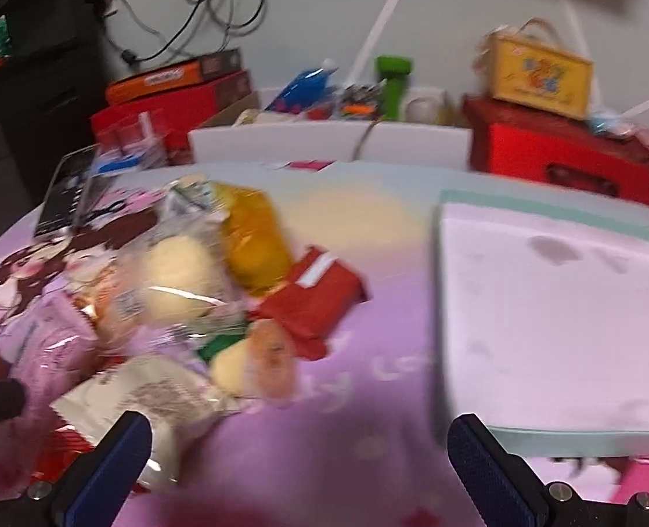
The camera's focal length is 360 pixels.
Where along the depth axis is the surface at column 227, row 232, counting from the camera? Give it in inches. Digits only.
9.8

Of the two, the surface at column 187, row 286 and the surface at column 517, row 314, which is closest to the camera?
surface at column 187, row 286

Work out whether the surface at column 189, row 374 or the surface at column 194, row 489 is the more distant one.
surface at column 189, row 374

